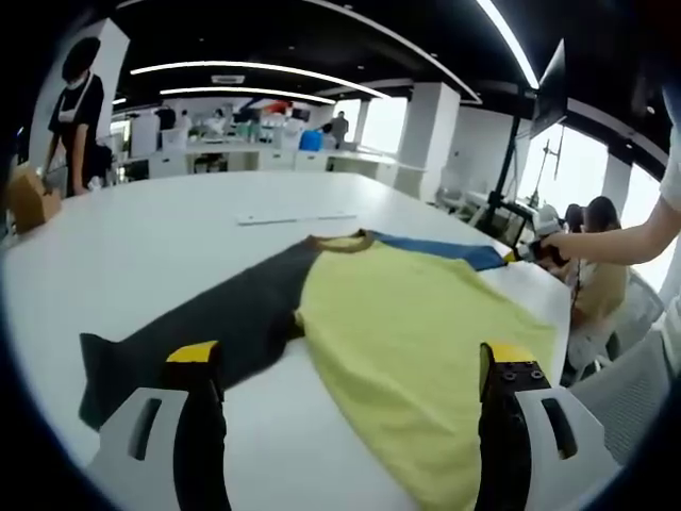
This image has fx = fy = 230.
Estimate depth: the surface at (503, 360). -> 3.0 in
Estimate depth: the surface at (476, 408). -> 6.2 in
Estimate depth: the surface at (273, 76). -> 175.5 in
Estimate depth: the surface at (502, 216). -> 78.4 in
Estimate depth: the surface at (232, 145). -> 89.2 in
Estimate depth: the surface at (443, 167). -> 165.1 in
